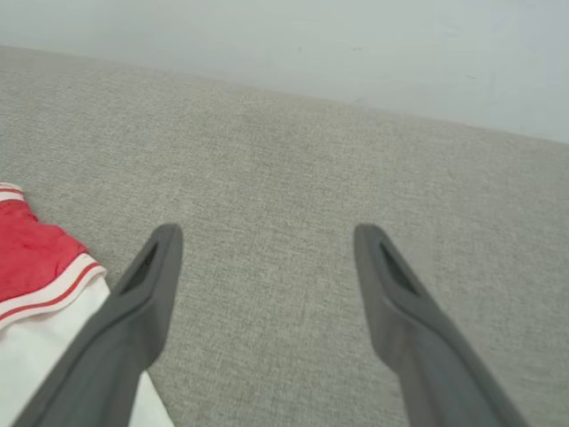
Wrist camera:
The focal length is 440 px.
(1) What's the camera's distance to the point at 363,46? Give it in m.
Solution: roughly 0.535 meters
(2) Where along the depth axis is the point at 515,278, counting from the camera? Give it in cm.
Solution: roughly 24.8 centimeters
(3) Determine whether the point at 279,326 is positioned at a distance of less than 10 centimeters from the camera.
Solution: nope
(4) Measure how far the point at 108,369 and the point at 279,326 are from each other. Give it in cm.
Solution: roughly 14.4 centimeters
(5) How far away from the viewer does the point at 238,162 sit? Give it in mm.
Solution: roughly 295 millimeters
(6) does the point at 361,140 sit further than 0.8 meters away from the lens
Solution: nope
